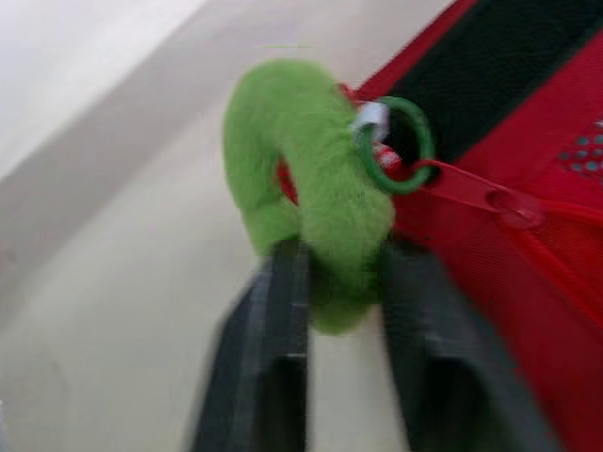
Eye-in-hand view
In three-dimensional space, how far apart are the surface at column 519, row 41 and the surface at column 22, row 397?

7.7 inches

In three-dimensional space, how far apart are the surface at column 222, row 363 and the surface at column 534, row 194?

2.9 inches

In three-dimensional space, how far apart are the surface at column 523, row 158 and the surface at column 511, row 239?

0.7 inches

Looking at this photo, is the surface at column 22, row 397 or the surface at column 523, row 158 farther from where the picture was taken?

The surface at column 22, row 397

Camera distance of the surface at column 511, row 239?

3.4 inches

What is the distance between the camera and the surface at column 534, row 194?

3.4 inches

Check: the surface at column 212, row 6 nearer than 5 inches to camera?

No

